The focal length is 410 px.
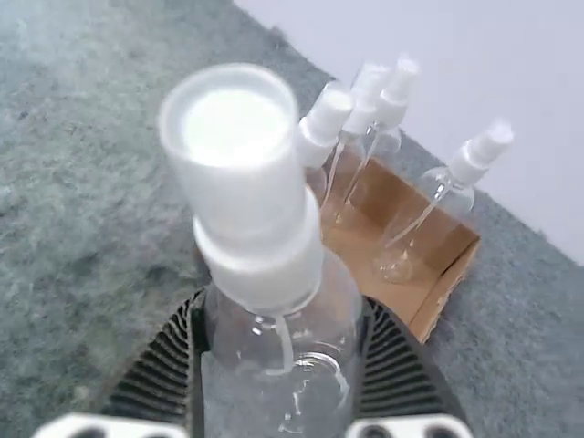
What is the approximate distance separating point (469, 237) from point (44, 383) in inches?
12.30

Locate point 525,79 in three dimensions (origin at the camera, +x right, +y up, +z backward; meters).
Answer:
(0.227, 0.132, -0.397)

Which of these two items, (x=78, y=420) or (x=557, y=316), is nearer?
(x=78, y=420)

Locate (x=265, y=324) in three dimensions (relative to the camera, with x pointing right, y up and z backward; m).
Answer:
(-0.005, -0.026, -0.103)

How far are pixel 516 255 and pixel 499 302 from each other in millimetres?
72

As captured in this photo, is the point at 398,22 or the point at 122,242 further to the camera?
the point at 398,22

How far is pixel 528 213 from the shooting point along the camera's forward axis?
1.465 ft

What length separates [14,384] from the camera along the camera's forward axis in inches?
8.36

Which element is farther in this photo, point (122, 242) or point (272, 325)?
point (122, 242)

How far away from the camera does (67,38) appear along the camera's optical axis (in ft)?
1.379

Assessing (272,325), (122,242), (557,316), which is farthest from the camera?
(557,316)

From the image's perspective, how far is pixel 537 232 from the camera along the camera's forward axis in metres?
0.449

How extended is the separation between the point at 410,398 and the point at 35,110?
375 millimetres

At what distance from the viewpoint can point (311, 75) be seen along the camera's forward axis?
502 millimetres

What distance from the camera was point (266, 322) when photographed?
0.336ft

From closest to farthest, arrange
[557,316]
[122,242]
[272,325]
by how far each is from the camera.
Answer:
[272,325] → [122,242] → [557,316]

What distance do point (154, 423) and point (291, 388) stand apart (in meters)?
0.047

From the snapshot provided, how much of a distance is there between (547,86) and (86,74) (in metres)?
0.435

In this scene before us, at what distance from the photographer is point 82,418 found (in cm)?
7.3

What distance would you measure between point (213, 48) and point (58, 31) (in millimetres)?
160

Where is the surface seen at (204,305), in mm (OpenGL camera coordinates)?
(-23, -25, -116)

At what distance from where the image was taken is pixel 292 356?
0.106m

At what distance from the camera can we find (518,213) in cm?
45.1
